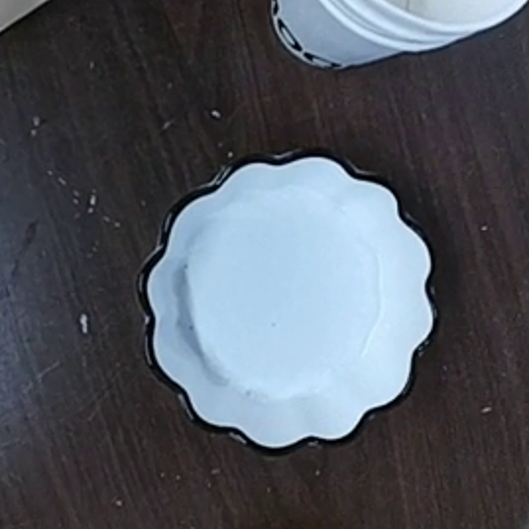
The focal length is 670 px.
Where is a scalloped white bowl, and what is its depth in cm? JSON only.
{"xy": [288, 282], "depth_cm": 33.2}
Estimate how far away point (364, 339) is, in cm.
33.7
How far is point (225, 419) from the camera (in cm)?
30.0
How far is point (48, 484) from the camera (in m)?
0.326
